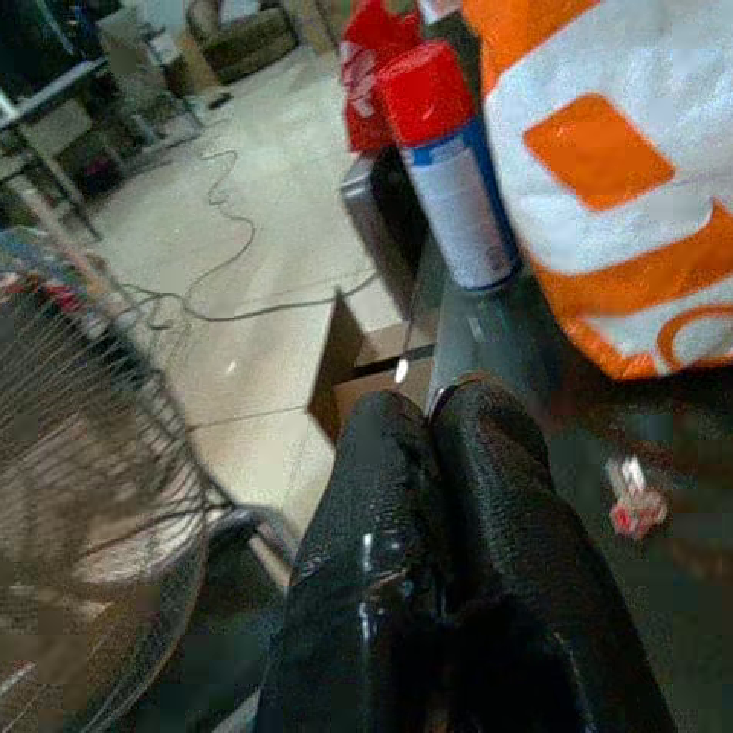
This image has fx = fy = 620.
The width of the keys near column 632, row 498 is 23 millimetres.
In the depth comparison of the spray can near column 455, row 170 and the keys near column 632, row 498, the closer one is the keys.
